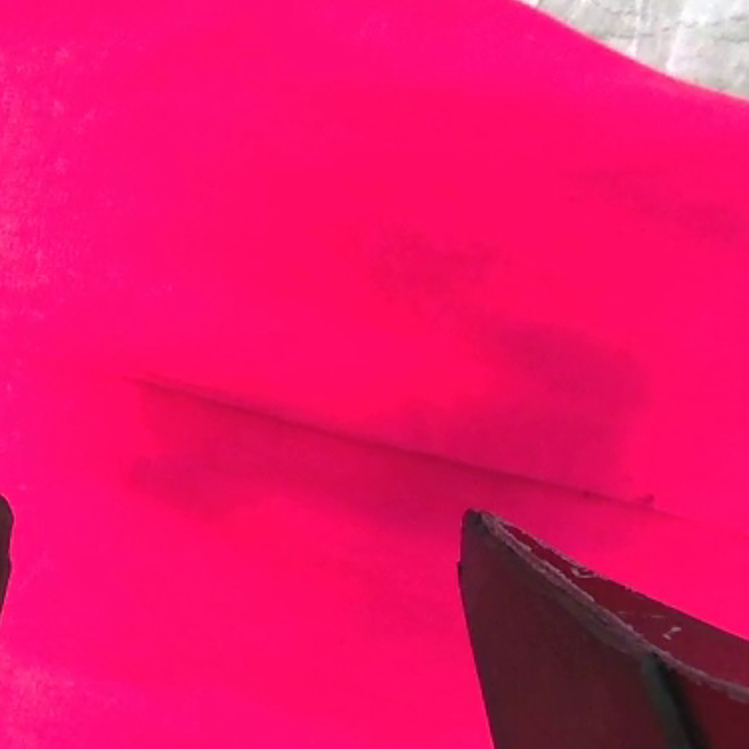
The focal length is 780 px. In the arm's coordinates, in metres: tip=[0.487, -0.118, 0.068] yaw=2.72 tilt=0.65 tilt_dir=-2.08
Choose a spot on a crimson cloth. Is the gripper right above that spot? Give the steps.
Crimson cloth: at (251, 261)
Spot straight below the gripper: (230, 456)
Offset right in the picture: about 0.005 m
Offset up in the picture: about 0.048 m
Picture right, in the arm's axes = (cos(yaw), sin(yaw)) = (cos(2.72), sin(2.72)) = (-0.912, 0.409)
Picture up, in the arm's axes = (-sin(yaw), cos(yaw)) = (-0.409, -0.912)
Move = offset right * picture right + offset up * picture up = 0.005 * (-0.912, 0.409) + 0.048 * (-0.409, -0.912) = (-0.024, -0.042) m
New position = tip + move = (0.487, -0.118) + (-0.024, -0.042) = (0.463, -0.160) m
Length of the move = sqrt((-0.024)^2 + (-0.042)^2) = 0.048 m
Lined up (within 0.02 m)? 0.048 >= 0.02, so no
